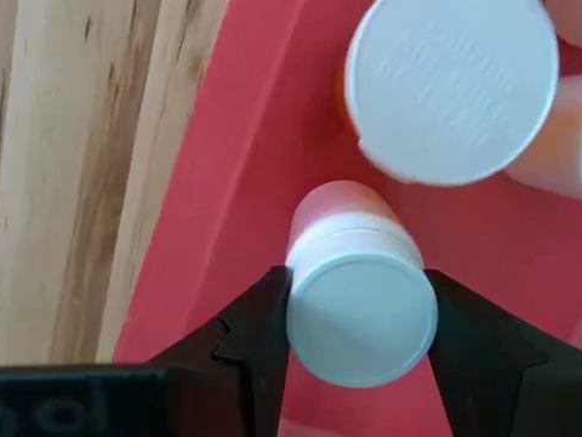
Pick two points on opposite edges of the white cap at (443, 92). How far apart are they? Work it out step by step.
Real span: about 4.7 cm
Edges: (344, 92), (554, 92)
Span in pixels = 554 - 344 = 210 px
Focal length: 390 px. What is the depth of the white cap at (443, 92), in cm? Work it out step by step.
Distance from the camera = focal length * real span / span in pixels = 390 * 4.7 / 210 = 8.7 cm
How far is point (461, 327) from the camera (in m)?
0.081
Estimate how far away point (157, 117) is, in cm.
14.5
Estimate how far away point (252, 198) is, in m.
0.156
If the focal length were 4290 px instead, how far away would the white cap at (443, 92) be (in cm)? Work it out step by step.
Distance from the camera = focal length * real span / span in pixels = 4290 * 4.7 / 210 = 96.0 cm
